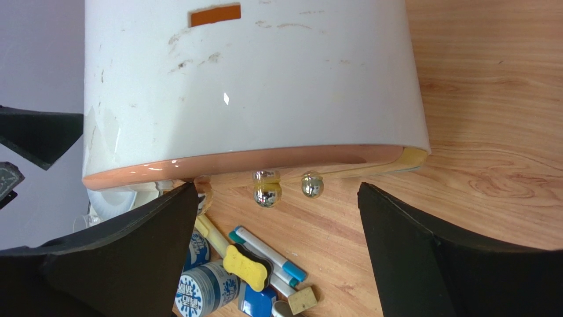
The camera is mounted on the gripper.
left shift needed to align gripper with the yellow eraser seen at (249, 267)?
yes
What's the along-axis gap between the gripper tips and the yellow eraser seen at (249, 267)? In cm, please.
Looks like 4.3 cm.
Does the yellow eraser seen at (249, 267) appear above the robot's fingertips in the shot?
No.
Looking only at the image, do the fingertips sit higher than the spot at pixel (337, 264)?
Yes.
